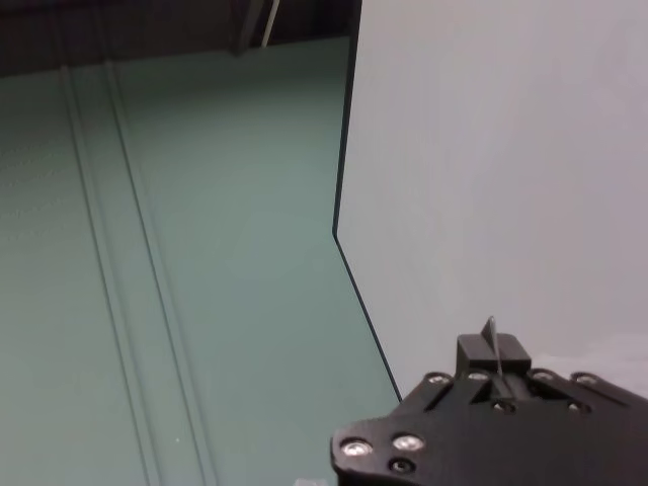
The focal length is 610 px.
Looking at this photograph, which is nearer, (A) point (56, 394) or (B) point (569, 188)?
(B) point (569, 188)

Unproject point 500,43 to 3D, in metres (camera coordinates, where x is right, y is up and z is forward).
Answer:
(0.098, 0.122, 0.362)

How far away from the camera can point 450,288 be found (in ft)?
1.789

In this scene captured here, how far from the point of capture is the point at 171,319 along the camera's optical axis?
5.089 ft

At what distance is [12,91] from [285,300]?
102.7 centimetres

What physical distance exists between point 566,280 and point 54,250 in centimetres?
151.4

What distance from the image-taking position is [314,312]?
1.595 meters

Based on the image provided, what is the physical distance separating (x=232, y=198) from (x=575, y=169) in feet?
4.764

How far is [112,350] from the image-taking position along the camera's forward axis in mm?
1509

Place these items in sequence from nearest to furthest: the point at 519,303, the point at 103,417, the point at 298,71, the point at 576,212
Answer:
the point at 576,212
the point at 519,303
the point at 103,417
the point at 298,71

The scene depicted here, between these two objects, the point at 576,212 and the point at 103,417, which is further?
the point at 103,417

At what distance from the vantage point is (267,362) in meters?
1.529

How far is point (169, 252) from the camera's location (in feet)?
5.349

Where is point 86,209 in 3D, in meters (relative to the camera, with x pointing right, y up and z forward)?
(-0.666, 0.114, 1.666)

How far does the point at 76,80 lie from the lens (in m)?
1.843

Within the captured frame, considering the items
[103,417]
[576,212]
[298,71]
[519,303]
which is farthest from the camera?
[298,71]

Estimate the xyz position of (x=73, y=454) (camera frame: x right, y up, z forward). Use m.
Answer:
(-0.590, -0.461, 1.404)

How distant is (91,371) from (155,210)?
1.495 ft

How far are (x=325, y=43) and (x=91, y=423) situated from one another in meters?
1.321

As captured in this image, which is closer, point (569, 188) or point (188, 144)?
point (569, 188)

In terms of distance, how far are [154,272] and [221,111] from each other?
1.787ft

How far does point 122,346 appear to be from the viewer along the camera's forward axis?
151.4cm

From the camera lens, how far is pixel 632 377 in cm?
32.7
